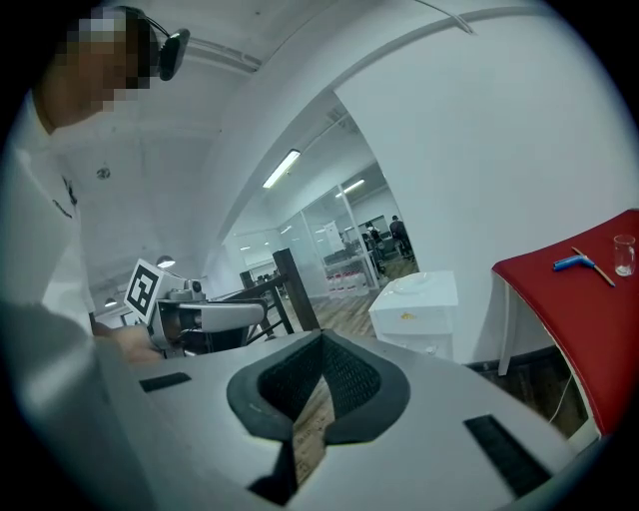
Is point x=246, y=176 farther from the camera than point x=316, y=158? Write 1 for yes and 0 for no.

0

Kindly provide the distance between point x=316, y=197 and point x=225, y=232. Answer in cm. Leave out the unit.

224

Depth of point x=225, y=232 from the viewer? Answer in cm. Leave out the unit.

283

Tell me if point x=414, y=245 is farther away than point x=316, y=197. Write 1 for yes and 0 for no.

0

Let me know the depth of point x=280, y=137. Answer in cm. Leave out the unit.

109

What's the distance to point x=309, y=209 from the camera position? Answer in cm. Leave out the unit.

393

